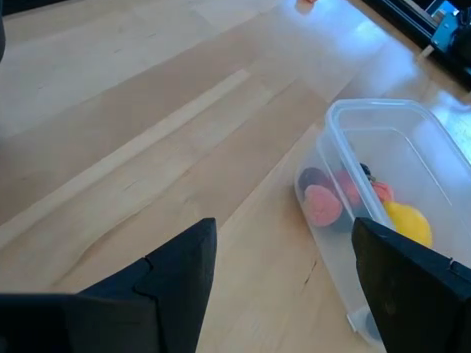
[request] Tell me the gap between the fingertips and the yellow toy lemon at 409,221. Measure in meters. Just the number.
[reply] 0.196
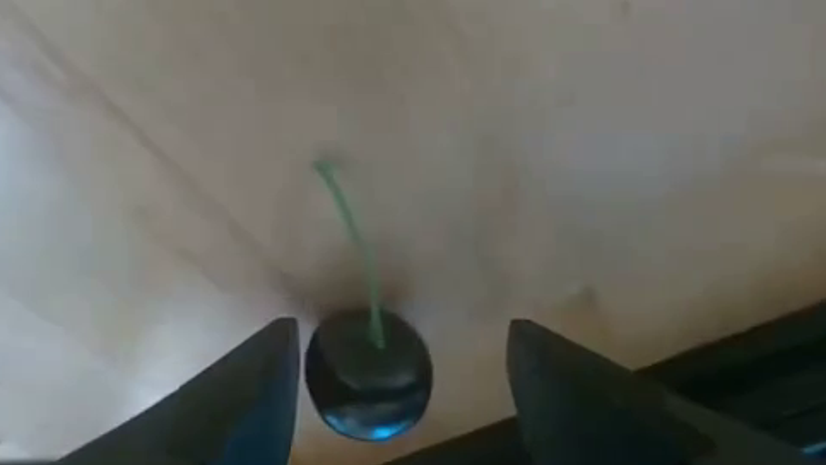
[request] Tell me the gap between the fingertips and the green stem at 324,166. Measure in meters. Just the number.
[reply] 0.042
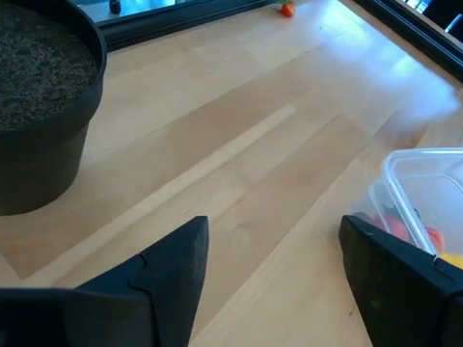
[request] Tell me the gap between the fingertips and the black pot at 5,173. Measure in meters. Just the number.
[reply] 0.129
